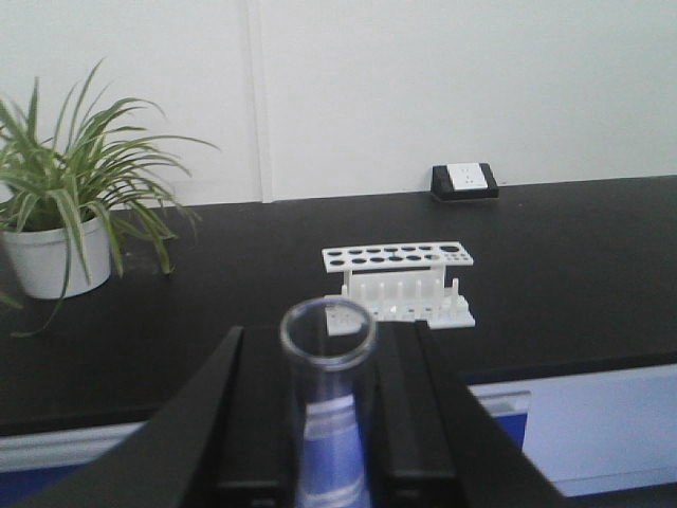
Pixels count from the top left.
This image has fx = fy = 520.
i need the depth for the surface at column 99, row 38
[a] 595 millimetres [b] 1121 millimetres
[b]
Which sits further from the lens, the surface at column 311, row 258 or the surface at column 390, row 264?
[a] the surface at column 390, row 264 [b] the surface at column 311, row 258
[b]
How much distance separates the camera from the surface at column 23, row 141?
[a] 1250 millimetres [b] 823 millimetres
[b]
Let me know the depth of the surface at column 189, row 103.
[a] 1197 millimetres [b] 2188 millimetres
[a]
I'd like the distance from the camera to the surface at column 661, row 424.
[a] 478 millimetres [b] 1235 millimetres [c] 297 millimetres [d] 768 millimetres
[b]
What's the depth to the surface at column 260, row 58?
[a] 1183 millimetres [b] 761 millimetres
[a]
